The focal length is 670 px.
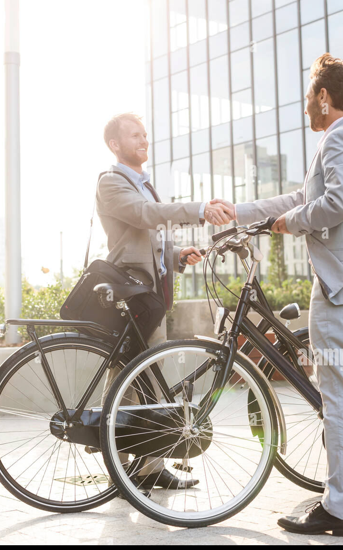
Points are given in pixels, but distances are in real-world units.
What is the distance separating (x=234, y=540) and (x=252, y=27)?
84.5 feet

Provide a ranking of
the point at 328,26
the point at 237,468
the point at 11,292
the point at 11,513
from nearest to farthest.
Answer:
the point at 11,513 → the point at 237,468 → the point at 11,292 → the point at 328,26

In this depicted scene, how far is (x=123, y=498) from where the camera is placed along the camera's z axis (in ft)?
11.2

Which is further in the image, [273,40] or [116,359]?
[273,40]

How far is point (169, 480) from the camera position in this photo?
3810 millimetres

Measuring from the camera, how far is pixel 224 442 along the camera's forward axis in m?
3.42

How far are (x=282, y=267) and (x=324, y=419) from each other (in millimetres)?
17433

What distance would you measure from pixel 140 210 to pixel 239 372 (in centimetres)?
98

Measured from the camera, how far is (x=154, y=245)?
3.73m

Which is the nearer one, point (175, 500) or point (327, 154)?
point (327, 154)

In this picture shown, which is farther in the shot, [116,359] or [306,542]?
[116,359]

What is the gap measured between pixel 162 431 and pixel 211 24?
89.2ft

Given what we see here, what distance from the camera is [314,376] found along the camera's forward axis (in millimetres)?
3472

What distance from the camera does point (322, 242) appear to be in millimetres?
3024

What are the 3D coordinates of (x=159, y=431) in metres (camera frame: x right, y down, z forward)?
(-0.06, 0.75, 3.26)

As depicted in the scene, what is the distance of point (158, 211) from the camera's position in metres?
3.43

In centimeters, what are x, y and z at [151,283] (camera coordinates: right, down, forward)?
(-11, 5, 369)

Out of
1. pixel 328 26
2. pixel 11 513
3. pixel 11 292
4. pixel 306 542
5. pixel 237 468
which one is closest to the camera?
pixel 306 542

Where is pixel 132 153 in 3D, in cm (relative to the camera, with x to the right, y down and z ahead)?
(-22, -69, 380)

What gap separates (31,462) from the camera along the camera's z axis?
357 cm

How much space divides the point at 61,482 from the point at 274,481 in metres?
1.24

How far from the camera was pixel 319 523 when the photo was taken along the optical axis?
2887 mm

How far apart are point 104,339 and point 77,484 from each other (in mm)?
977
